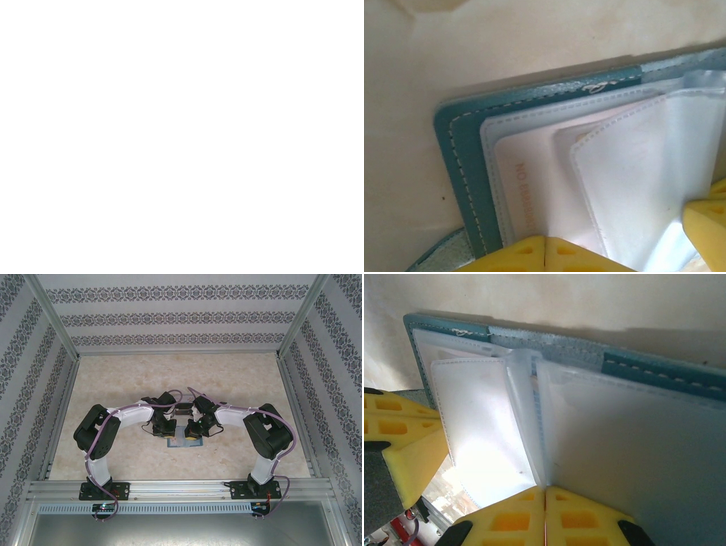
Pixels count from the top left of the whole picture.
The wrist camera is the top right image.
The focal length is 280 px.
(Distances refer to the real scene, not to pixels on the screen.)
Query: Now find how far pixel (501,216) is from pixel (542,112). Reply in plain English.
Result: Pixel (501,216) lies at a distance from pixel (542,112) of about 1.3 inches.
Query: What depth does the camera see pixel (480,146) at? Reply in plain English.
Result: From the look of it, pixel (480,146) is 2.8 inches from the camera.
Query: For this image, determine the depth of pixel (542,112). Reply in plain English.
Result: Looking through the camera, pixel (542,112) is about 2.9 inches away.
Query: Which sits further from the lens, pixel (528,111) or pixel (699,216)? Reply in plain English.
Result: Looking at pixel (699,216) and pixel (528,111), the one further back is pixel (699,216).
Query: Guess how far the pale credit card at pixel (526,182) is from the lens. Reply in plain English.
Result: From the viewpoint of this photo, the pale credit card at pixel (526,182) is 3.1 inches away.
